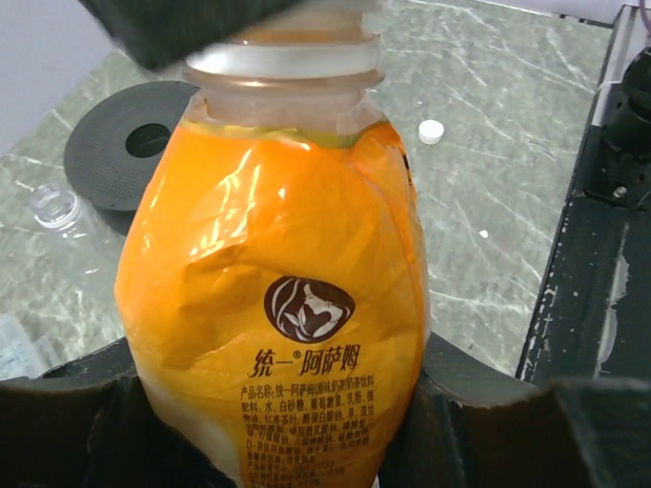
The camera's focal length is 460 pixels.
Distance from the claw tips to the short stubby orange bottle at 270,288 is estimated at 3.5in.
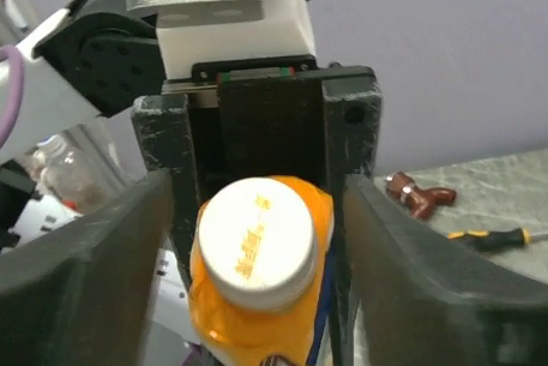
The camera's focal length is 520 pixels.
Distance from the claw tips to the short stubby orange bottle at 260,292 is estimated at 1.3in.
